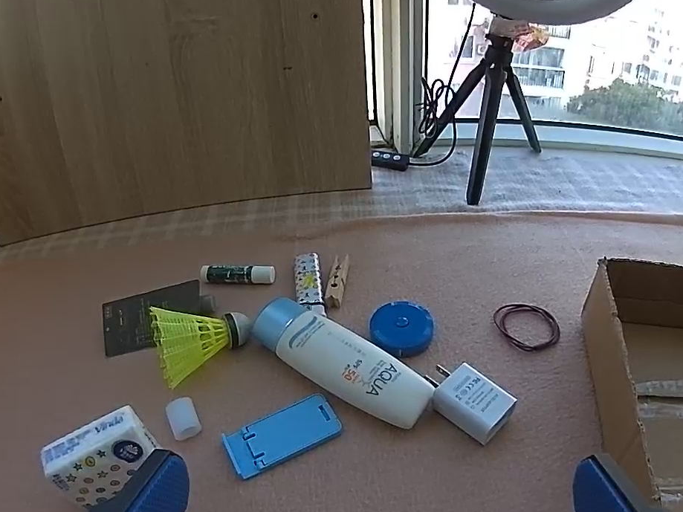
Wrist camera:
Copying the photo's arrangement of the white sunscreen bottle @ (325, 351) and the yellow shuttlecock onto a shelf, which side would the white sunscreen bottle @ (325, 351) occupy, right or left?
Answer:
Right
Suppose a robot labels objects in order along a horizontal pass, and the white sunscreen bottle @ (325, 351) gets a later label than the small white cap @ (180, 412). Did it start at the left or right?
Answer:
Left
